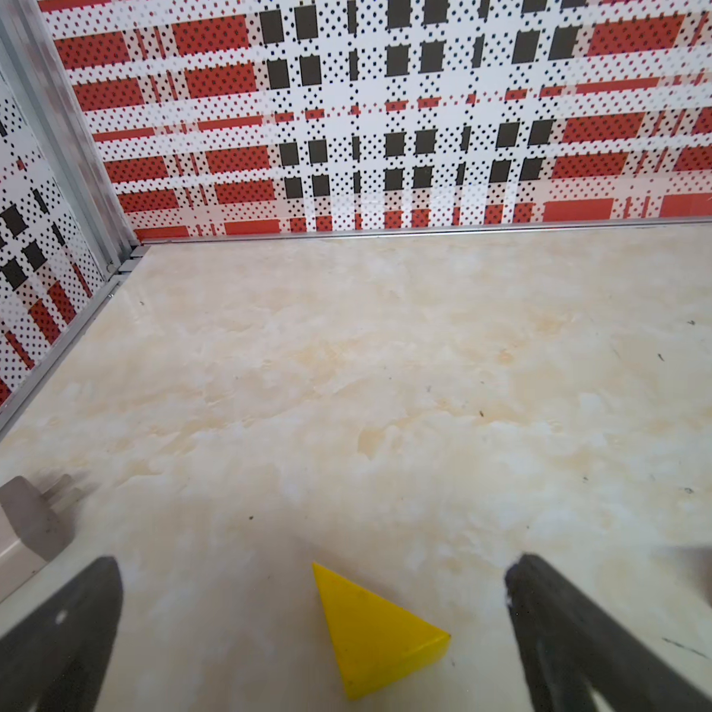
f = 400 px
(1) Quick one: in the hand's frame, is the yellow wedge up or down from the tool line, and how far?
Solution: down by 6.2 centimeters
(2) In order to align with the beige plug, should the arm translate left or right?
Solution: left
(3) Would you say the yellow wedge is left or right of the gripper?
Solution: right
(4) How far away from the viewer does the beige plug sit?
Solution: approx. 18.8 centimeters
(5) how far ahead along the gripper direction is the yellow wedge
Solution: approx. 2.1 centimeters
